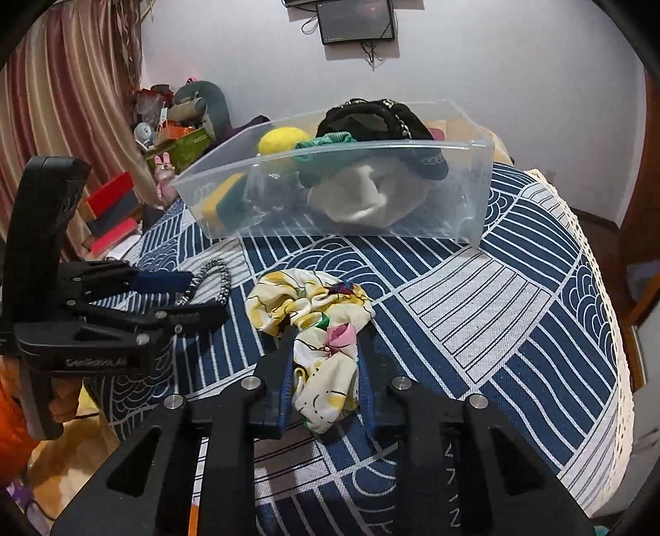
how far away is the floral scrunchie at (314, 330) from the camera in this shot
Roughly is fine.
The depth of the floral scrunchie at (314, 330) is 11 cm.
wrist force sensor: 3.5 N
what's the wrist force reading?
The wrist force sensor reads 3.5 N.
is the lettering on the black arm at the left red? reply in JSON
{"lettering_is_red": false, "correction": "the lettering on the black arm is white or light grey"}
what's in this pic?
A black gripper is at a patterned scrunchie on a covered table, with a clear plastic bin of fabric items behind it and another black gripper arm at the left.
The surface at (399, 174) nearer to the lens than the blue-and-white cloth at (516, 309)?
No
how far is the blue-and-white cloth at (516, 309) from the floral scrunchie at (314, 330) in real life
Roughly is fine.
The distance from the floral scrunchie at (314, 330) to the blue-and-white cloth at (516, 309) is 11 cm.
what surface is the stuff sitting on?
a table with a patterned tablecloth
